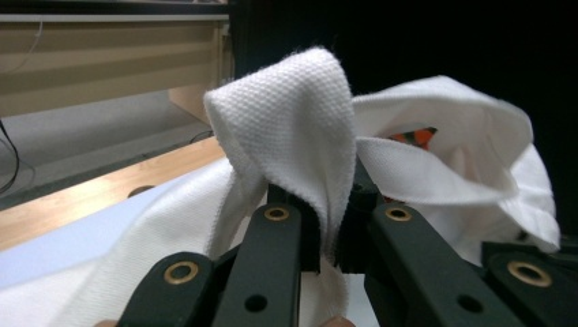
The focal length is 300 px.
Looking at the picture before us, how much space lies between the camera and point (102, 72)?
136.7 cm

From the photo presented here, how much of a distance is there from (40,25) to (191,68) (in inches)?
28.21

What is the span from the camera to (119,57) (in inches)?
54.84

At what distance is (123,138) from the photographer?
1805 mm

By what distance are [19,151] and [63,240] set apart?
5.614ft

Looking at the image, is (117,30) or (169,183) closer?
(169,183)

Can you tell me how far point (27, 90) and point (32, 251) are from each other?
1231 millimetres

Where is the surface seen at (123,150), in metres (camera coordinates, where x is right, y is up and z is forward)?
(-0.955, 0.076, 1.702)

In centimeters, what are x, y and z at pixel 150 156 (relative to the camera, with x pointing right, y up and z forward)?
(-79.5, 4.4, 169.9)

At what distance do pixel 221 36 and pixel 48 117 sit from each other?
1.234 metres

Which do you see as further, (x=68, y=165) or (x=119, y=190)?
(x=68, y=165)

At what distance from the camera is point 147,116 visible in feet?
6.777

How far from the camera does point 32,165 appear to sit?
1492 mm

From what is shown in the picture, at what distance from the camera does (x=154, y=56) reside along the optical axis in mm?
1524

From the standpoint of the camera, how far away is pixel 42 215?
14.83 inches

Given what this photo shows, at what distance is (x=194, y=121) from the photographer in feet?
6.881

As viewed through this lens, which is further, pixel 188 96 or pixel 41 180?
pixel 188 96
